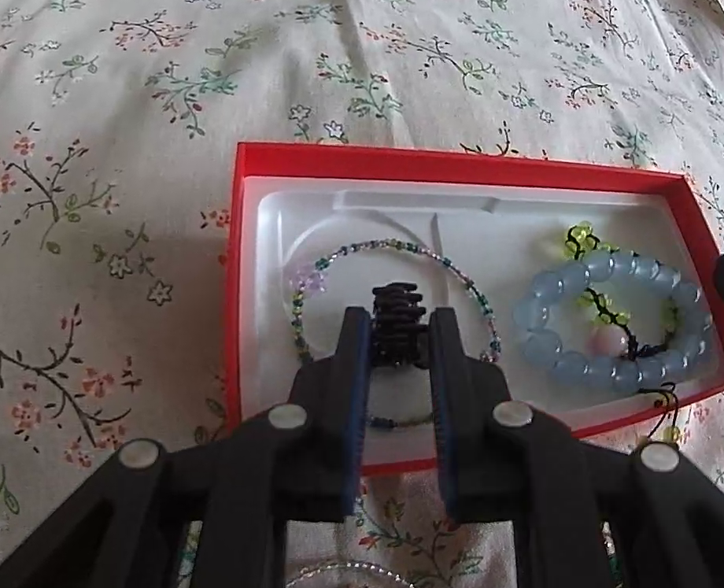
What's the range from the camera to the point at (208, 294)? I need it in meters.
0.169 m.

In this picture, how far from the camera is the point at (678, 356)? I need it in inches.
5.7 in.

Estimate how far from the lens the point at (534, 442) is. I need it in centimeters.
7.2 cm.

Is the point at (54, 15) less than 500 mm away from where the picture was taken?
Yes.

